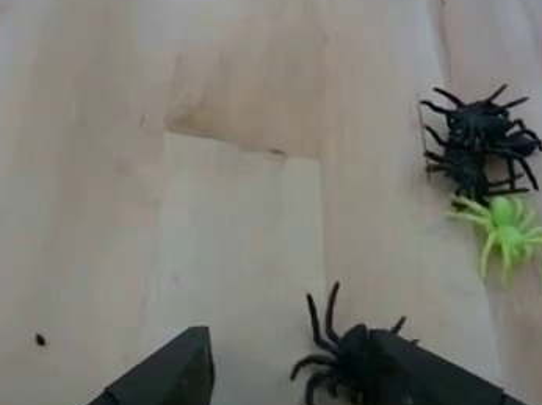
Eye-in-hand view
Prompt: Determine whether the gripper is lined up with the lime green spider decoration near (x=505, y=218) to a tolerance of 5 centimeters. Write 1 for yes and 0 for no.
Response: 0

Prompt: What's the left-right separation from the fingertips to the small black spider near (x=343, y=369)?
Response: right by 1.2 centimeters

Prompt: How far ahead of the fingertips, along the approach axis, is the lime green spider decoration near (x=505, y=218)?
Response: approx. 3.8 centimeters

